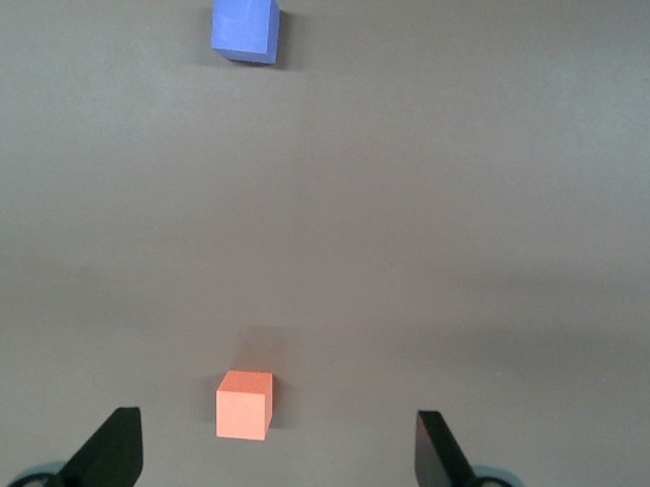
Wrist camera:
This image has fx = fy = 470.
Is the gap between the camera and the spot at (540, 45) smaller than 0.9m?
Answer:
Yep.
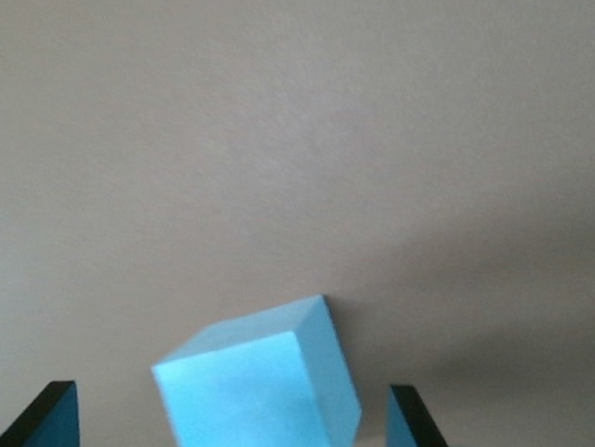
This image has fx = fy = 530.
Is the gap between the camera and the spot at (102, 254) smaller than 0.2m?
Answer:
Nope.
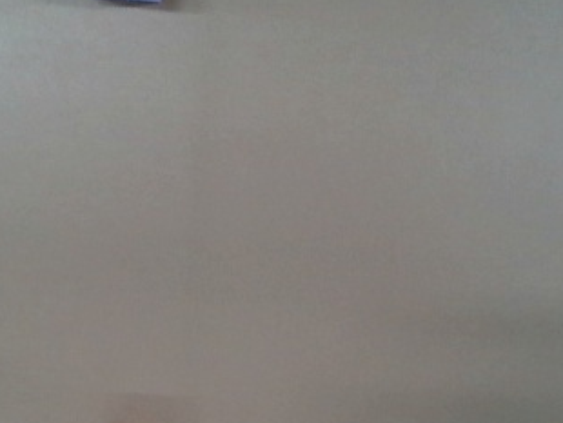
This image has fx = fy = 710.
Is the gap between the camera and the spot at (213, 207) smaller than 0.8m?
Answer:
Yep.
